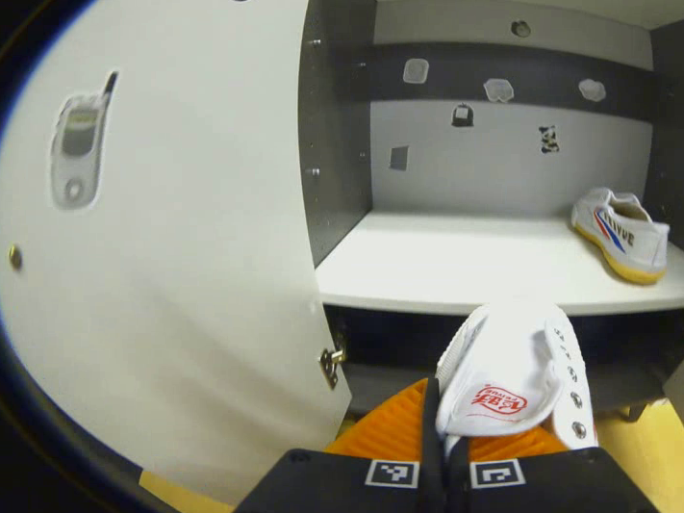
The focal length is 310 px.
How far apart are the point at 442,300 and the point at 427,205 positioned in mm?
287

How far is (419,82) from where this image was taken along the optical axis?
39.8 cm

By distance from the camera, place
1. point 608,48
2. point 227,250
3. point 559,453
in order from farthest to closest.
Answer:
point 608,48 > point 227,250 > point 559,453

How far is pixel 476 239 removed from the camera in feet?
1.216

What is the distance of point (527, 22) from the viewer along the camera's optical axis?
0.907ft

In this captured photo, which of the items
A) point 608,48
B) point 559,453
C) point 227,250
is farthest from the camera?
point 608,48

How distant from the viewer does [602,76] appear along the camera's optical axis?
27.0cm

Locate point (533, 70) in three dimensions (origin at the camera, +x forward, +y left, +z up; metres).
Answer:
(0.319, -0.265, 0.328)

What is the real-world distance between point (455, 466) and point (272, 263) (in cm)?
19.4

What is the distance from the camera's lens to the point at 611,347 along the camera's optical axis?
12.62 inches

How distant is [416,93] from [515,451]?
50.1 cm

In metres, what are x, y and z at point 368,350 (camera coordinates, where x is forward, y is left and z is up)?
(0.457, -0.034, -0.165)

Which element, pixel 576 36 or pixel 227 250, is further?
pixel 576 36

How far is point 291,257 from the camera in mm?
257

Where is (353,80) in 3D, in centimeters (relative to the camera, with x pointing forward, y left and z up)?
(36.1, 0.3, 27.0)

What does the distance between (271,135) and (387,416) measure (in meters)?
0.205

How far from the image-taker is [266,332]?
228 millimetres

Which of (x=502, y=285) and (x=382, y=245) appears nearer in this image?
(x=502, y=285)

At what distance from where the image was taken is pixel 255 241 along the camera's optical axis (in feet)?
0.691

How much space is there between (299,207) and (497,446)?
0.234m

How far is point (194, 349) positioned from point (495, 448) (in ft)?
0.514

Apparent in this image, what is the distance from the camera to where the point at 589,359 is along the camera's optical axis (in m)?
0.321
